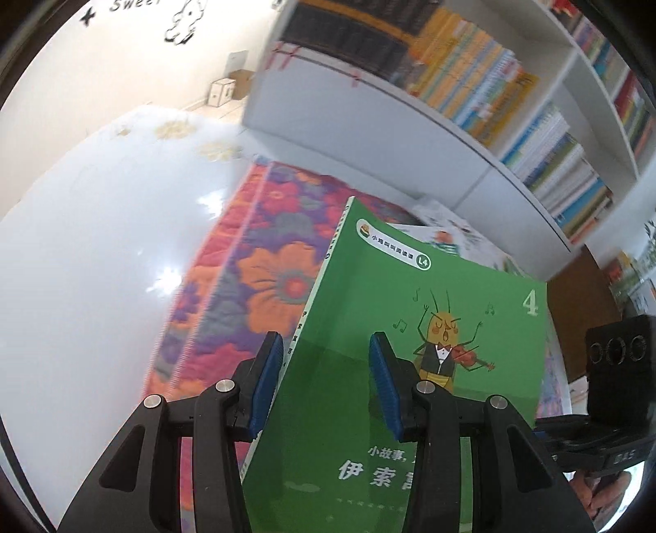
From where the picture was taken, point (169, 234) is about 22 cm away.
Point (180, 268) has a depth from the camera of 21 cm.
The camera sees point (156, 383) at a depth of 14 cm.
Point (169, 234) lies at a distance from point (180, 318) of about 10 cm.
Between point (351, 261) and point (412, 366), the lens is nearest to point (412, 366).
The front-to-back separation from point (180, 318) back to point (321, 219) is 13 cm.
